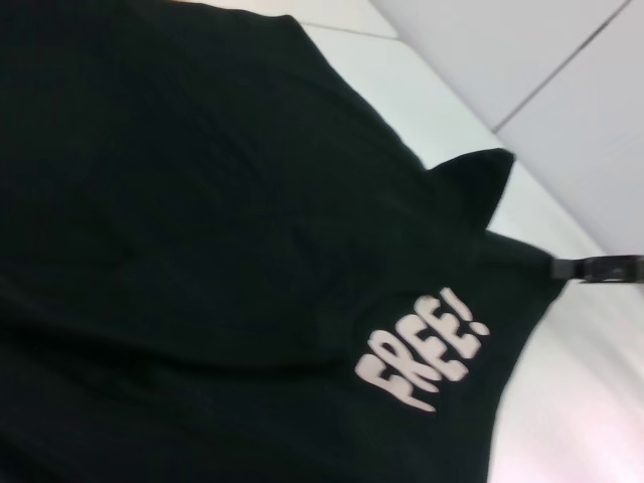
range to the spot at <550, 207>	33.6 inches
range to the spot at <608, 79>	33.1 inches
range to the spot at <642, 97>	32.5 inches
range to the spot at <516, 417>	17.2 inches
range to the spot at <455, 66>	37.1 inches
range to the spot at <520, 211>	29.9 inches
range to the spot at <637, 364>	25.9 inches
